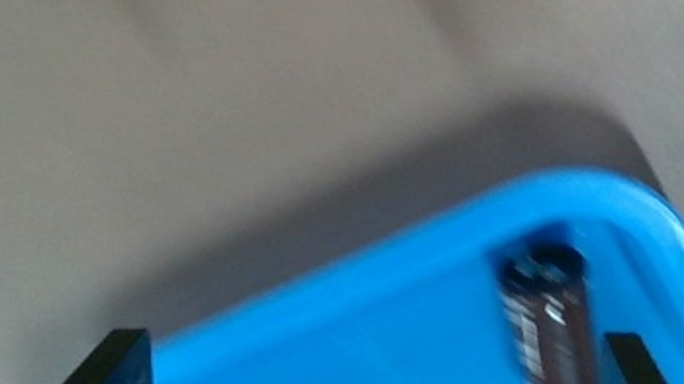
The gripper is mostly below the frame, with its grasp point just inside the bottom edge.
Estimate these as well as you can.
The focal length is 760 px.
In which direction and by how much should the end effector translate sideways to align with the dark cylindrical capacitor?

Roughly 5.1 cm to the right for the dark cylindrical capacitor.

What's the depth to the dark cylindrical capacitor?

24.0 cm or so.

